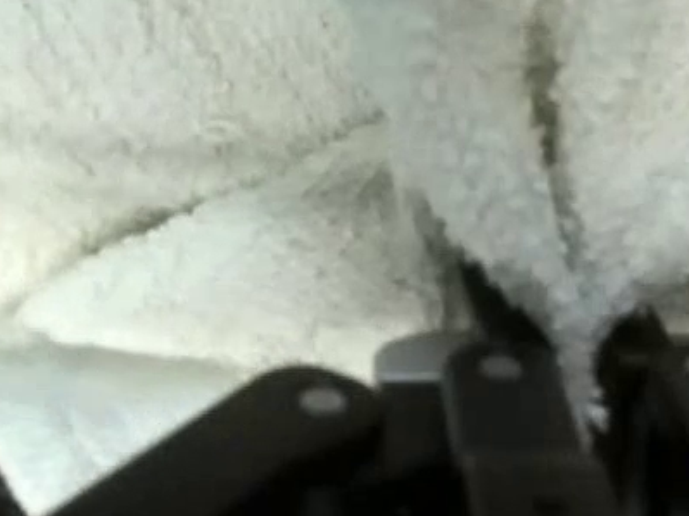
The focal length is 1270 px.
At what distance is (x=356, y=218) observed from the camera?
0.165 meters

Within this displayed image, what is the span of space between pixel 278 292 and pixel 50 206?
1.40 inches

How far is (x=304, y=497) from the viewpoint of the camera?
117mm

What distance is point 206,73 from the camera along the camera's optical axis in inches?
6.48

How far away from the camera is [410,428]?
0.416 ft

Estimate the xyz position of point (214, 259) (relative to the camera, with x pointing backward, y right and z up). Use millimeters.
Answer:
(-169, -17, 0)

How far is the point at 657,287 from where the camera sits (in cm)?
14.9

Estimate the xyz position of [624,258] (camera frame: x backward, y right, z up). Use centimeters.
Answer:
(-14.7, 3.2, 0.0)

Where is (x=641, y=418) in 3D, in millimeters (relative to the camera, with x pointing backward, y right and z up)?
(-137, 31, -17)

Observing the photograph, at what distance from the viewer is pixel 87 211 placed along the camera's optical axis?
0.176m

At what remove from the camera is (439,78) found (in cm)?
14.7

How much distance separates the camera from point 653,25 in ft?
0.478

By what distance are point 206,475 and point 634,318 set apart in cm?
5.8

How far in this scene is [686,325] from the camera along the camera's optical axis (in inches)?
6.23
